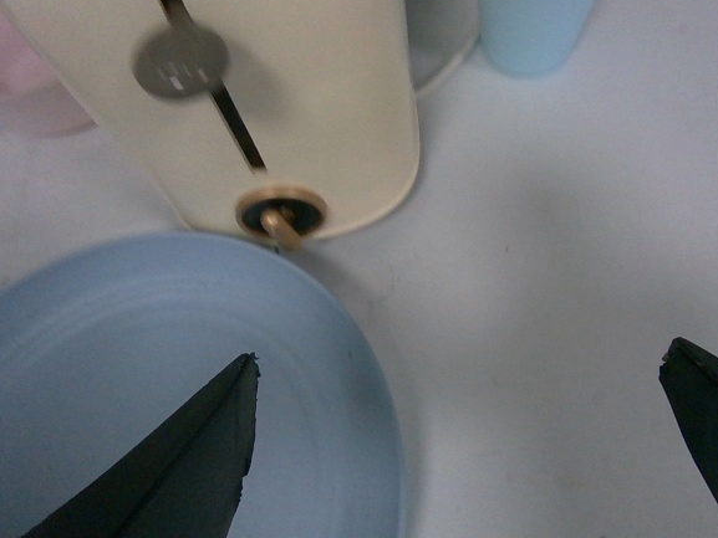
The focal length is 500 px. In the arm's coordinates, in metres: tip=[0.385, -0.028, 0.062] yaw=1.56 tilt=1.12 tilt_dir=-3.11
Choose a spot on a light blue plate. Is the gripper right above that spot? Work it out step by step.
Light blue plate: at (115, 333)
Spot straight below the gripper: (439, 473)
Offset right in the picture: about -0.164 m
Offset up in the picture: about 0.063 m
Picture right, in the arm's axes = (cos(yaw), sin(yaw)) = (cos(1.56), sin(1.56)) = (0.011, 1.000)
Picture up, in the arm's axes = (-sin(yaw), cos(yaw)) = (-1.000, 0.011)
Move = offset right * picture right + offset up * picture up = -0.164 * (0.011, 1.000) + 0.063 * (-1.000, 0.011) = (-0.065, -0.163) m
New position = tip + move = (0.385, -0.028) + (-0.065, -0.163) = (0.320, -0.191) m
Length of the move = sqrt((-0.065)^2 + (-0.163)^2) = 0.175 m
Lined up (within 0.02 m)? 0.175 >= 0.02, so no
